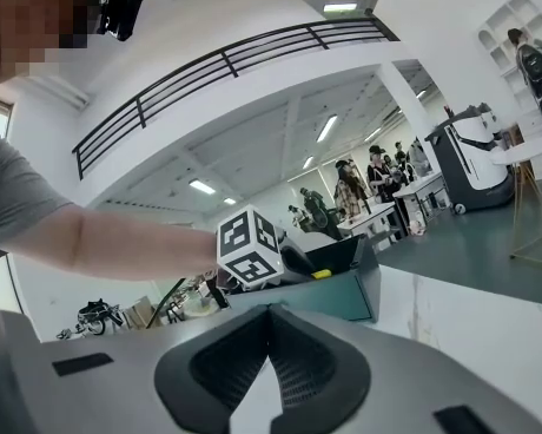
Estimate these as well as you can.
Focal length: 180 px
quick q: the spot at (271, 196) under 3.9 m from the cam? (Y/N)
N.
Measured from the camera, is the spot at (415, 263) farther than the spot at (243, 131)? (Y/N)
N.
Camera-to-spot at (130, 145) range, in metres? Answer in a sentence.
In camera coordinates, the spot at (130, 145) has a depth of 1.94 m.
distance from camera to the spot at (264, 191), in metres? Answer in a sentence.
Relative to the camera, the spot at (264, 191) sits at a depth of 5.46 m.
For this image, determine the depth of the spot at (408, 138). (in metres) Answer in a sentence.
The camera is separated from the spot at (408, 138) by 4.76 m.
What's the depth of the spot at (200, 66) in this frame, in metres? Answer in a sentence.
The distance from the camera to the spot at (200, 66) is 2.11 m.
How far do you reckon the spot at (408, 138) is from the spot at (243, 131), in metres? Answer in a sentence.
In the real scene, the spot at (408, 138) and the spot at (243, 131) are separated by 5.46 m, point to point.
